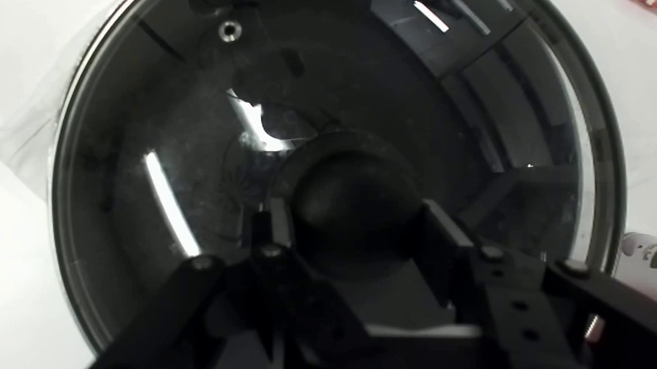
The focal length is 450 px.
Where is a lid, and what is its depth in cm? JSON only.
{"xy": [270, 60], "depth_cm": 20.4}
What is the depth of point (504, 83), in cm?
20.4
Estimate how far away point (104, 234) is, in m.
0.206
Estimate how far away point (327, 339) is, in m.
0.087
